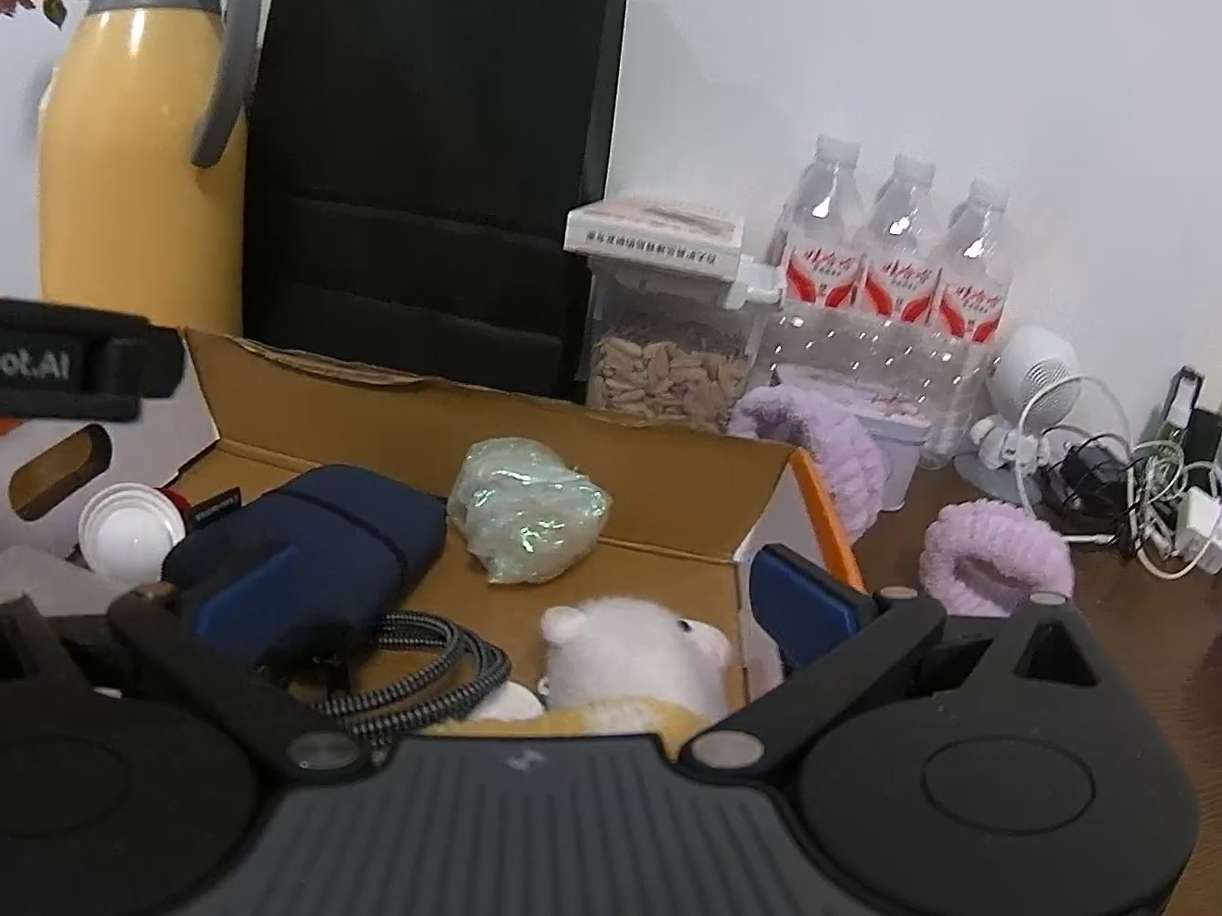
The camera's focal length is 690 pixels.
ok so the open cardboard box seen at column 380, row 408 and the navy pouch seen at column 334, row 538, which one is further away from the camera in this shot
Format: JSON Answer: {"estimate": "open cardboard box"}
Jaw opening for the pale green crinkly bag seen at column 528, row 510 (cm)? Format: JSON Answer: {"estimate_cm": 6.4}
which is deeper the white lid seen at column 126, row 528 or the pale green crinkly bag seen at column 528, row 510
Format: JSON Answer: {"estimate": "pale green crinkly bag"}
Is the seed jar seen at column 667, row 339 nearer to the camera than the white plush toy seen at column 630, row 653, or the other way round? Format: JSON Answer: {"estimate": "white plush toy"}
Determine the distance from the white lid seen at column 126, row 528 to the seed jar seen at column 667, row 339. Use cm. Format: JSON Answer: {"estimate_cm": 31.1}
